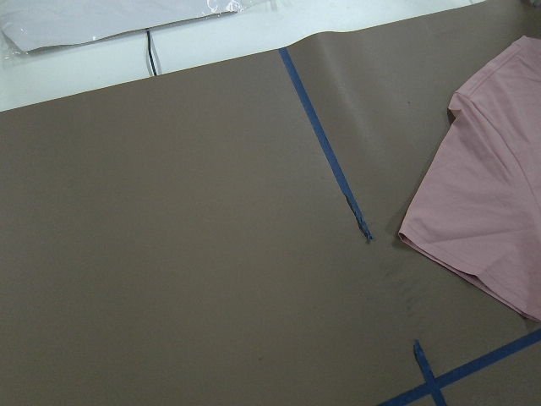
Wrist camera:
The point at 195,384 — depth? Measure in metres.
Approximately 0.348 m
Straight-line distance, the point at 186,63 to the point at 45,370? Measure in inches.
Approximately 17.0 in
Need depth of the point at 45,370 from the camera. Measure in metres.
Approximately 0.338 m
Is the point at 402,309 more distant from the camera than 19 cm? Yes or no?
Yes
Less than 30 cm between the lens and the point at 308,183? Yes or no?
No
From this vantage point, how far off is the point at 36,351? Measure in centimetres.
Approximately 34.2 cm
